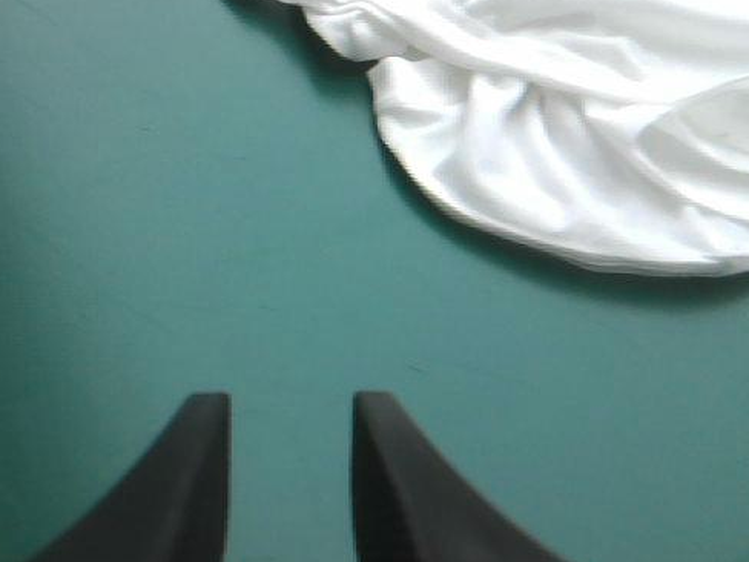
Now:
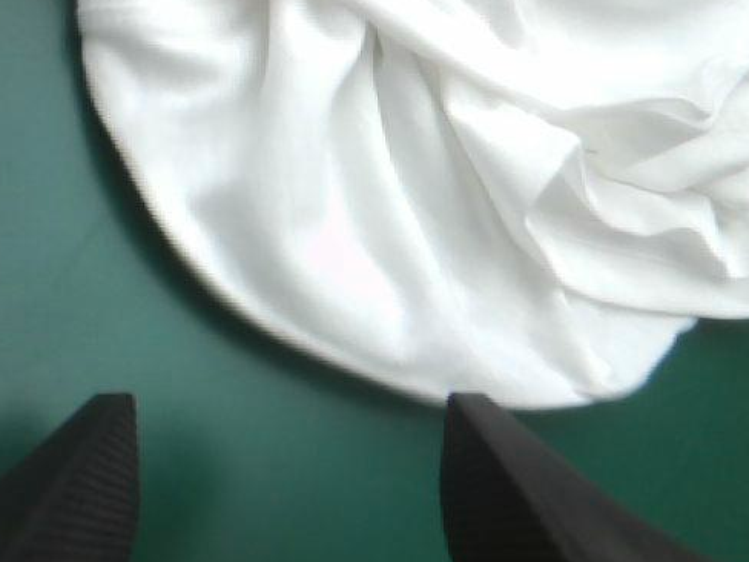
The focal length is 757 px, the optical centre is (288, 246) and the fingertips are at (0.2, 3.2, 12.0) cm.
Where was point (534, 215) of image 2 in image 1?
[648, 155]
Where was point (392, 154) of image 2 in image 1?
[551, 141]
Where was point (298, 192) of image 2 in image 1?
[483, 152]
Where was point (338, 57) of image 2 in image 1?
[506, 96]
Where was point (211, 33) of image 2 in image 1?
[440, 103]
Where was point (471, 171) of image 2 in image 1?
[606, 142]
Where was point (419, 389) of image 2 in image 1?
[575, 250]
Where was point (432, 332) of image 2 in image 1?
[578, 217]
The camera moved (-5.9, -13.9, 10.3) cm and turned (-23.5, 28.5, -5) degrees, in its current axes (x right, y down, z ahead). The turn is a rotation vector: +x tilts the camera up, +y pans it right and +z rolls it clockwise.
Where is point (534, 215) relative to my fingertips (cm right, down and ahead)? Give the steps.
Match in image 1: (648, 155)
Lens distortion: small
With the camera's turn undone = (648, 155) rotated by (23.5, -28.5, 5) degrees = (282, -155)
Disparity in y = -155 - 215 = -370 px
Pixels from centre = -155 - 246 = -401 px
Depth = (focal length * move down - pixels from centre * move ahead) / disparity = (757 * (-13.9) - (-401) * 10.3) / (-370) = (-10522.3 - (-4130.3)) / (-370) = -6392 / (-370) = 17.3 cm
Right of the camera = (x - centre x) * depth / focal length = (534 - 288) * 17.3 / 757 = 5.6 cm
Down from the camera = (y - centre y) * depth / focal length = (215 - 246) * 17.3 / 757 = -0.7 cm
Offset = (right, down, depth) - fingertips = (5.6, -0.7, 17.3) - (0.2, 3.2, 12.0) = (5.4, -3.9, 5.3) cm
Between the fingers? no
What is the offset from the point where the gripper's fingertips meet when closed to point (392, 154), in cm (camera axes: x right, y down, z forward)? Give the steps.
Match in image 1: (551, 141)
Lens distortion: small
With the camera's turn undone = (551, 141) rotated by (23.5, -28.5, 5) degrees = (192, -197)
Disparity in y = -197 - 154 = -351 px
Pixels from centre = -197 - 246 = -443 px
Depth = (focal length * move down - pixels from centre * move ahead) / disparity = (757 * (-13.9) - (-443) * 10.3) / (-351) = (-10522.3 - (-4562.9)) / (-351) = -5959.4 / (-351) = 17.0 cm
Right of the camera = (x - centre x) * depth / focal length = (392 - 288) * 17.0 / 757 = 2.3 cm
Down from the camera = (y - centre y) * depth / focal length = (154 - 246) * 17.0 / 757 = -2.1 cm
Offset = (right, down, depth) - fingertips = (2.3, -2.1, 17.0) - (0.2, 3.2, 12.0) = (2.1, -5.3, 5.0) cm
Between the fingers? no
